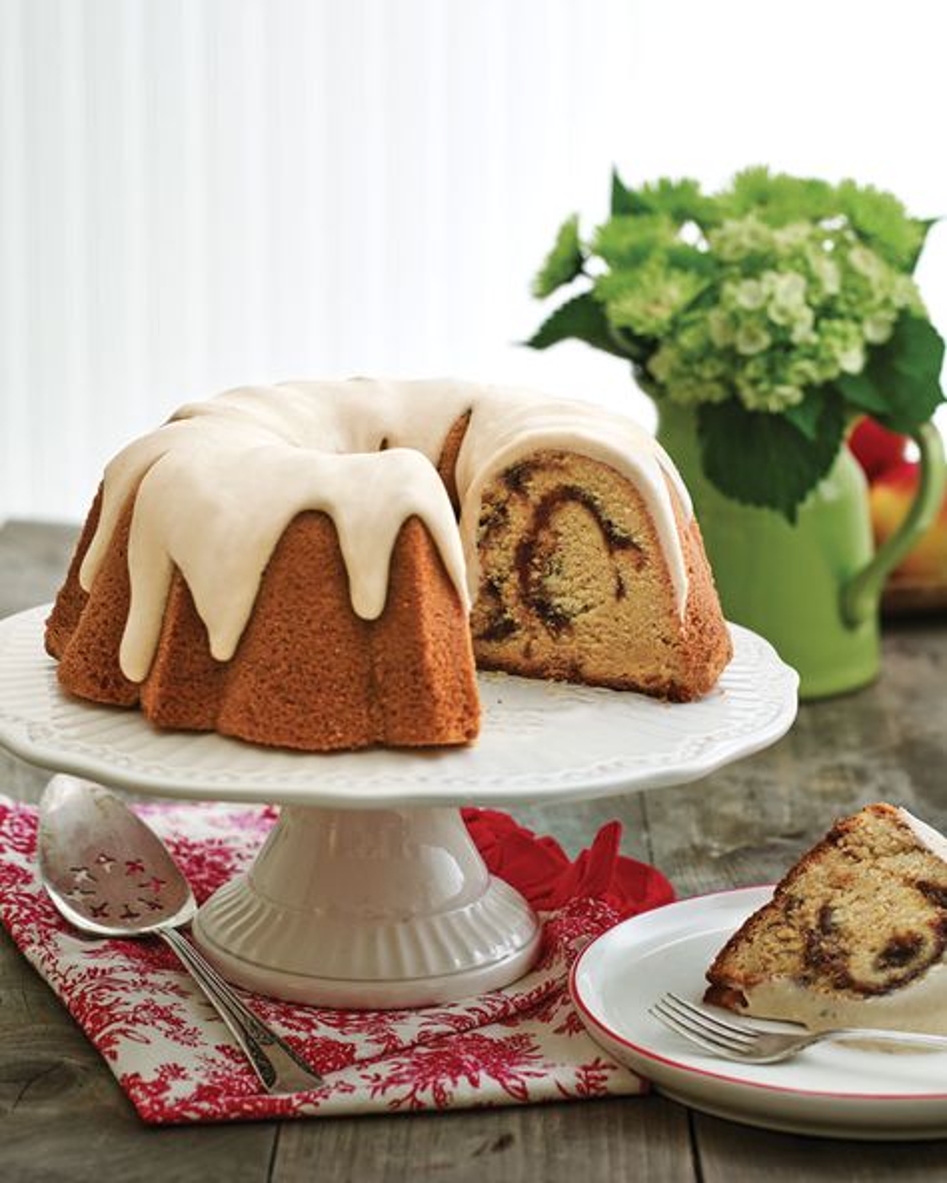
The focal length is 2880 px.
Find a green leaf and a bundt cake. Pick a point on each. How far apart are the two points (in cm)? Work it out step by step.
Green leaf: at (768, 452), depth ≈ 141.6 cm
Bundt cake: at (382, 566), depth ≈ 98.6 cm
Offset in the image plane ≈ 18.6 cm
Depth offset = 141.6 − 98.6 = 43.0 cm
Straight-line distance = √(offset in the image plane² + depth offset²) = √(18.6² + 43.0²) = 46.9 cm
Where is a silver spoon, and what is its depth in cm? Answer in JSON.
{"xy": [142, 904], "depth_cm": 109.4}
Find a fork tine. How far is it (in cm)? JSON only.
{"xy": [694, 1032], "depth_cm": 94.5}
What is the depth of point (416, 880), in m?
1.056
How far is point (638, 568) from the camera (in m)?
1.071
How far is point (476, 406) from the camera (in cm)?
111.3
